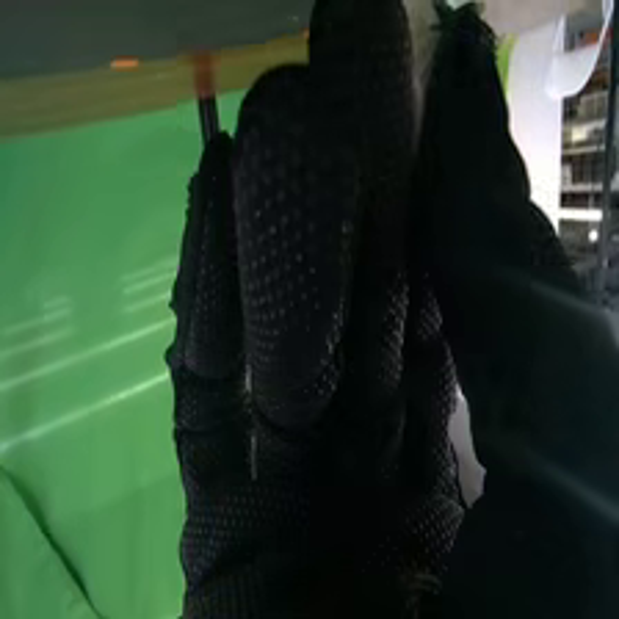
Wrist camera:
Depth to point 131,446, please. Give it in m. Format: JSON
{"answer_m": 1.169}

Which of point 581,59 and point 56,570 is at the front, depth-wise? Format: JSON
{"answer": "point 56,570"}

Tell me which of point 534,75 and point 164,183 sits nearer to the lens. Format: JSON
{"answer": "point 164,183"}

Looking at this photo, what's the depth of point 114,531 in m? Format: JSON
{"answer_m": 1.181}

